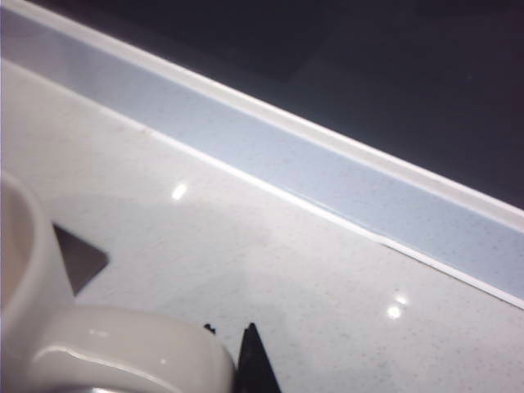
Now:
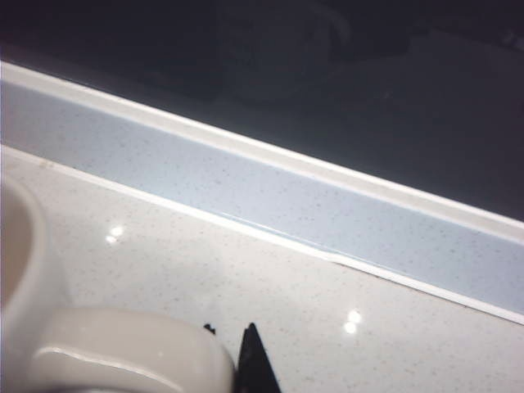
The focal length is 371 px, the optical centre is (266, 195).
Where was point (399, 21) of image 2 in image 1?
[469, 33]
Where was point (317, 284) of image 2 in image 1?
[363, 260]
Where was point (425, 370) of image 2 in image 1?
[450, 346]
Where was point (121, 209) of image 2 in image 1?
[203, 175]
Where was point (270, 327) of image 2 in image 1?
[317, 288]
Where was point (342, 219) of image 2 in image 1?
[394, 206]
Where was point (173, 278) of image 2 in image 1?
[241, 237]
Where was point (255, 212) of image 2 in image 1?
[315, 191]
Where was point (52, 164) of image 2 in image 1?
[151, 131]
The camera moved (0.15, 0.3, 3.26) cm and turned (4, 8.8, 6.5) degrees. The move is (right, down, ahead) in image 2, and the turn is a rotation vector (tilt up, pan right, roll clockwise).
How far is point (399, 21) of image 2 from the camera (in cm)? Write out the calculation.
In image 1: (469, 33)
Lens distortion: small
Without the rotation = (469, 33) rotated by (-4, -8.8, -6.5) degrees = (380, 55)
Shift in y = 55 - 21 = 34 px
Pixels from centre = 55 - 195 = -140 px
Depth = (focal length * move down - pixels from centre * move ahead) / shift = (371 * 0.3 - (-140) * 3.26) / 34 = (111.3 - (-456.4)) / 34 = 567.7 / 34 = 16.7 cm
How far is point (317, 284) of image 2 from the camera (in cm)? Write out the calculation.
In image 1: (363, 260)
Lens distortion: small
Without the rotation = (363, 260) rotated by (-4, -8.8, -6.5) degrees = (313, 277)
Shift in y = 277 - 284 = -7 px, too small to triangulate
Depth by eye: about 21.1 cm
